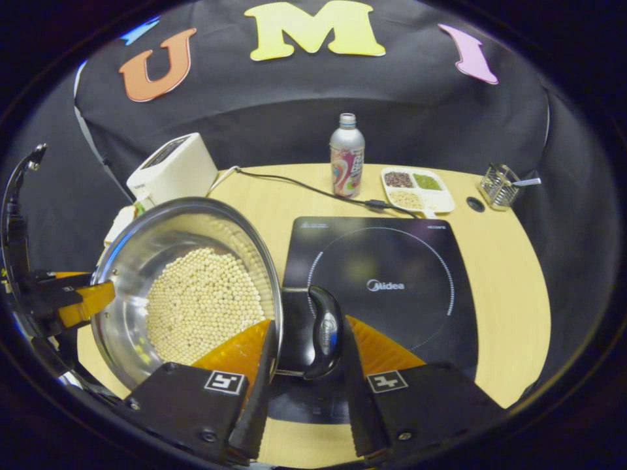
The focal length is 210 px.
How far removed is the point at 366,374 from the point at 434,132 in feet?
2.219

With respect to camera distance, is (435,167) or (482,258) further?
(435,167)

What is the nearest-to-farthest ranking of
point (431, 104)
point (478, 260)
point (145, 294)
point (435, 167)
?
point (145, 294), point (478, 260), point (431, 104), point (435, 167)

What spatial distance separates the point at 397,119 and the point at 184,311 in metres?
0.670

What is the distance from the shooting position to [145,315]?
18.7 centimetres

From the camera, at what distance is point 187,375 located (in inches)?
2.21

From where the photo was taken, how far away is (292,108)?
1.569 ft

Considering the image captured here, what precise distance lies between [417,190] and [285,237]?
1.008 ft

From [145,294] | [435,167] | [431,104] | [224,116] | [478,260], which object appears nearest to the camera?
[145,294]

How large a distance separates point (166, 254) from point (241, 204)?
25.8 centimetres

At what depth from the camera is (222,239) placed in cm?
21.6

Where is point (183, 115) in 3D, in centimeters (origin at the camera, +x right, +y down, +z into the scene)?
(-39.0, -42.3, 45.0)

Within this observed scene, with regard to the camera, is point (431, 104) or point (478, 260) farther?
point (431, 104)

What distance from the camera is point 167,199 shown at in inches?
13.72

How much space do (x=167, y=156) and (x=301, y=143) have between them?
0.378 meters

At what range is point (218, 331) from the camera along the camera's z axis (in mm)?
178

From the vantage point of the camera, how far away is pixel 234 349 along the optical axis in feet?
0.309

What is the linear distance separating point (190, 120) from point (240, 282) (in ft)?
1.995

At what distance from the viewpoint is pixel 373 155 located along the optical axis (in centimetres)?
58.7

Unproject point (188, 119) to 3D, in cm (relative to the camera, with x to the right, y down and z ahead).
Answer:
(-37.8, -41.0, 46.6)

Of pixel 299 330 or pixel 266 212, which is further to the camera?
pixel 266 212

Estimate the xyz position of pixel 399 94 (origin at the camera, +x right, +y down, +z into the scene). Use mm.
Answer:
(236, -430, 404)

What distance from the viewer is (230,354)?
0.290 ft
